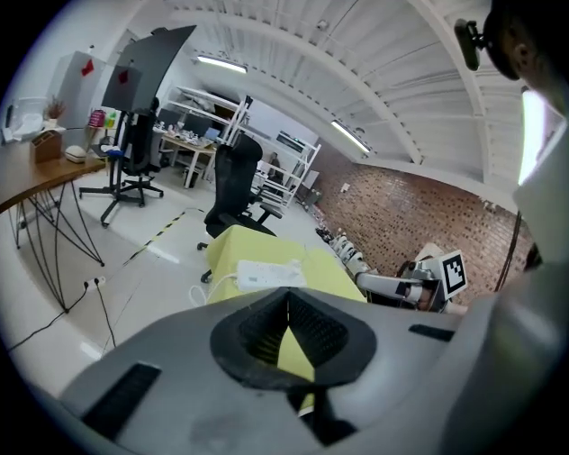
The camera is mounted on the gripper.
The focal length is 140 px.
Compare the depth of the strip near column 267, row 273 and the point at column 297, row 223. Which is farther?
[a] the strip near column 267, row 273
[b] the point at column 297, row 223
[b]

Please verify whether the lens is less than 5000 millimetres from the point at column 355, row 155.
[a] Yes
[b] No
[a]

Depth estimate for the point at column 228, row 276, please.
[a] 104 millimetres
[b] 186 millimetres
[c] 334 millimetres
[c]

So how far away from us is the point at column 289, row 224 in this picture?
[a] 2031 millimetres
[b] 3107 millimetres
[b]

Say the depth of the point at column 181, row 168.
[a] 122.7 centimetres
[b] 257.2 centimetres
[b]

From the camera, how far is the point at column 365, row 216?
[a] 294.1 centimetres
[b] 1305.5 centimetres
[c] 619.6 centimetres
[a]

